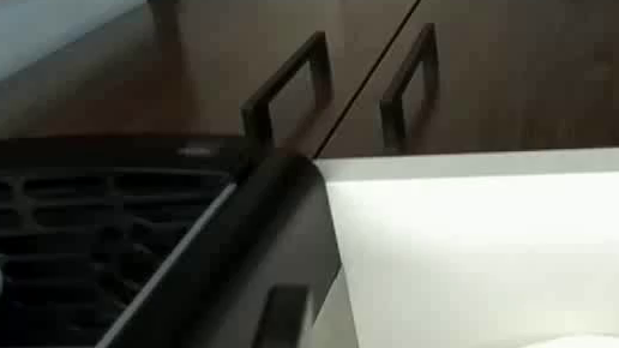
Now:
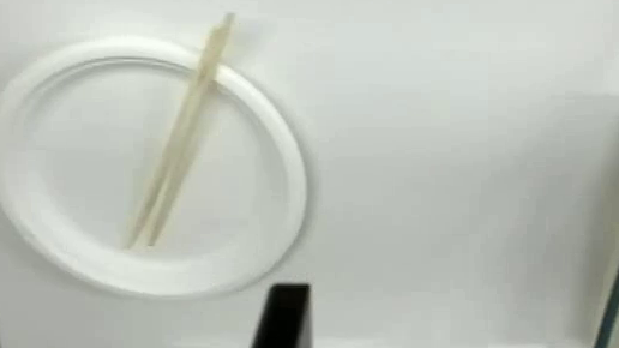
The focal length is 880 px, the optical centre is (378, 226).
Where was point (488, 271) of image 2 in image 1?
out of view
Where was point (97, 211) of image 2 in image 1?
out of view
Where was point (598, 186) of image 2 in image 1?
out of view
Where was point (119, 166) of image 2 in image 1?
out of view
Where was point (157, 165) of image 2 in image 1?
out of view
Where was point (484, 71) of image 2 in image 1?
out of view
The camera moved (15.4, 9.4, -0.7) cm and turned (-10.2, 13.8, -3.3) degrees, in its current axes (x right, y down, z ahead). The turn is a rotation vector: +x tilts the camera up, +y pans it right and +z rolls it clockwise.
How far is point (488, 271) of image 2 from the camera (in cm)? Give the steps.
Match in image 1: out of view, so can't triangulate
Depth ≈ 70.2 cm
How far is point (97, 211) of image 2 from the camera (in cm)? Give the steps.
Match in image 1: out of view, so can't triangulate
Depth ≈ 67.0 cm
